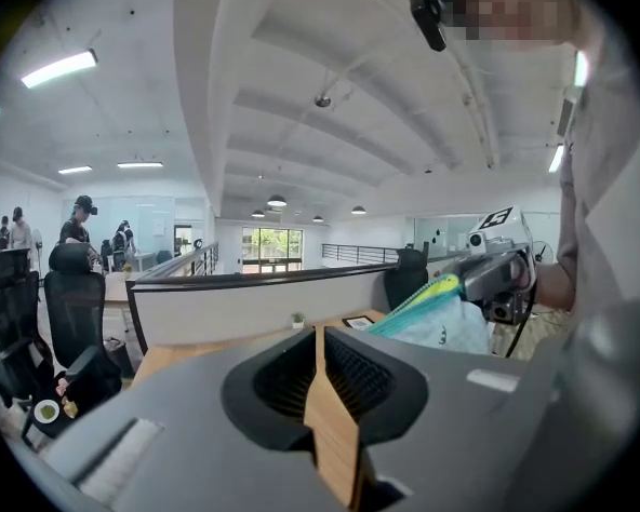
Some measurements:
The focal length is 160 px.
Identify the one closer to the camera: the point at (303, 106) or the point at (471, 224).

The point at (303, 106)

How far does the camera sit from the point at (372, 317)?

0.95 meters

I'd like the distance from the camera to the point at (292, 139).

3.58 meters

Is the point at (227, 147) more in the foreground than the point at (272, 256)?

Yes

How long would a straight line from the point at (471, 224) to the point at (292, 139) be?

6.55 meters

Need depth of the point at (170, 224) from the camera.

3.69 meters

